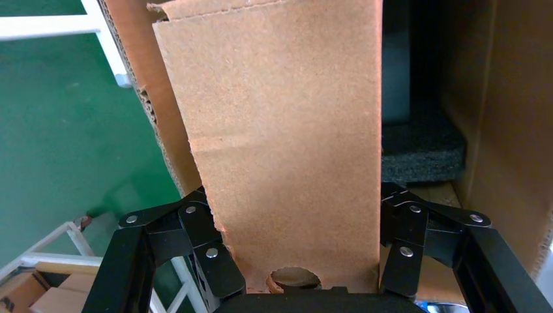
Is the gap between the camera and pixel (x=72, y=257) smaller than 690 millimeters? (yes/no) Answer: no
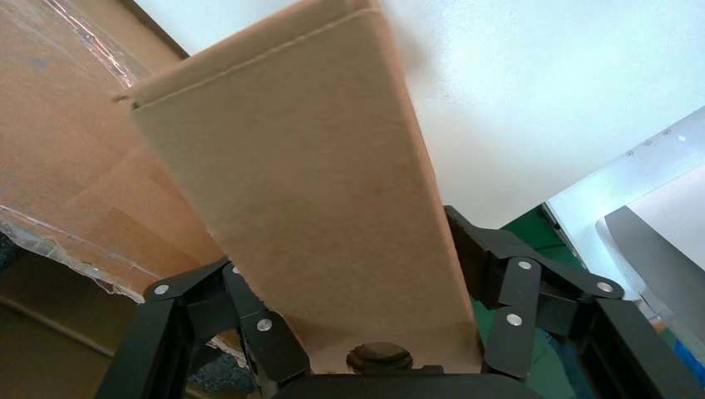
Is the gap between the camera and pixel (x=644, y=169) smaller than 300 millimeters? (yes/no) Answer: no
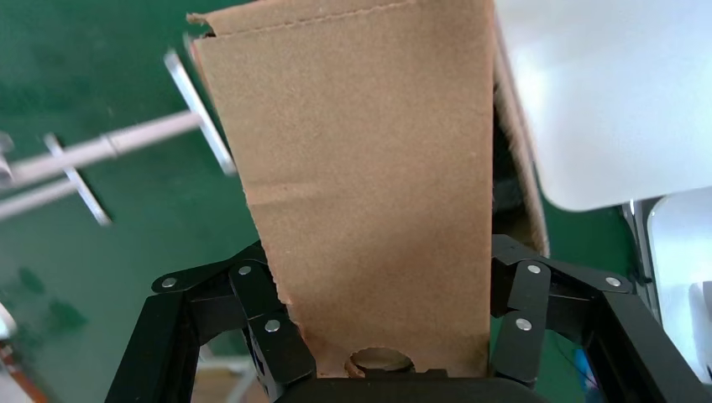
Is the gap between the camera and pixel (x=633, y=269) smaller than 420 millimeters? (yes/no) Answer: no
